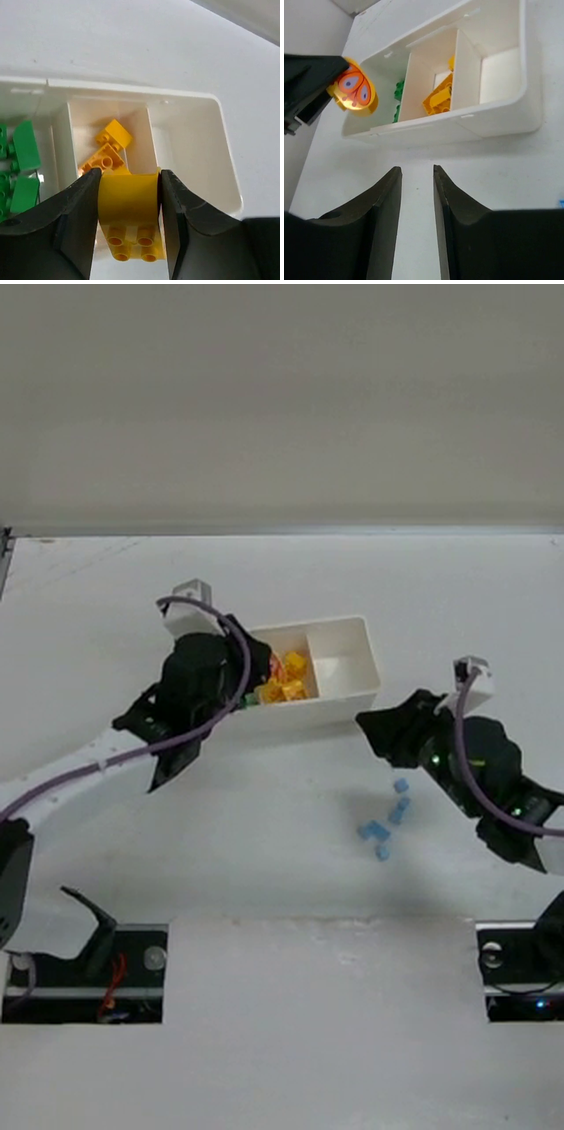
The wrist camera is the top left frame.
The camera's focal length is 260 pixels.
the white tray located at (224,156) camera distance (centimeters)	30
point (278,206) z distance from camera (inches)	19
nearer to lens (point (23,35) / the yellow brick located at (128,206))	yellow brick located at (128,206)
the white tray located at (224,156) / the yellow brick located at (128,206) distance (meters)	0.20
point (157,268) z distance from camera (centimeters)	32
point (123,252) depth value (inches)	6
